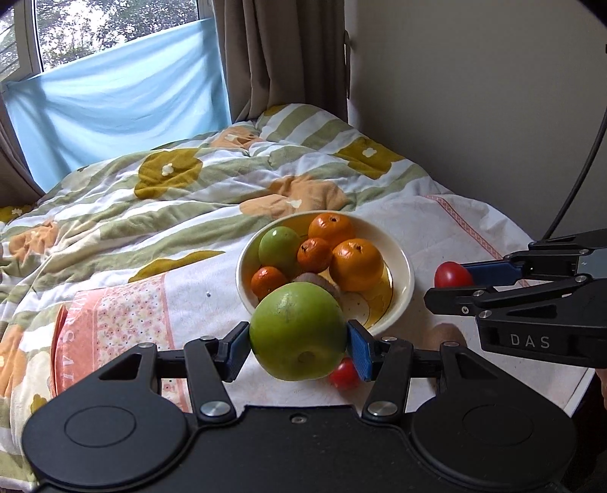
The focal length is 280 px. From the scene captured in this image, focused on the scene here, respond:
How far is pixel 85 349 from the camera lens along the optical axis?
27.2 cm

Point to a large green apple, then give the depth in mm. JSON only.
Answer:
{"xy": [299, 334], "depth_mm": 123}

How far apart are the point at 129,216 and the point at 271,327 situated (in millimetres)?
792

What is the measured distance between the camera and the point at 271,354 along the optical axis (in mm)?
126

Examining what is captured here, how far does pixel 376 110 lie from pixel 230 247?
1.010 meters

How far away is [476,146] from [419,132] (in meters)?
0.286

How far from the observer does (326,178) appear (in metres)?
0.801

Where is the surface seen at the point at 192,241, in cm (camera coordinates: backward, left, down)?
(-66.1, 26.2, -5.5)

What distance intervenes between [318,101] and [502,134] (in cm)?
94.3

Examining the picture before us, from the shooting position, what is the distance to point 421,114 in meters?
0.943

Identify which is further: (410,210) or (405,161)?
(405,161)

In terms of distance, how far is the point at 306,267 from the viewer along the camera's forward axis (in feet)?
0.981

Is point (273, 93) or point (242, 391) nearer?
point (242, 391)

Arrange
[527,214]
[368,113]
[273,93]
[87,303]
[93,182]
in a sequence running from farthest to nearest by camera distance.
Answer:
[368,113] → [273,93] → [93,182] → [527,214] → [87,303]

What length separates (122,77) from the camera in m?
0.945

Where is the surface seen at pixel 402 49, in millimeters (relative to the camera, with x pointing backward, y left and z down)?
(-849, -419, -871)

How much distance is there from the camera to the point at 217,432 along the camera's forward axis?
0.054 meters

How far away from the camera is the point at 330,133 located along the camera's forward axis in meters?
1.015
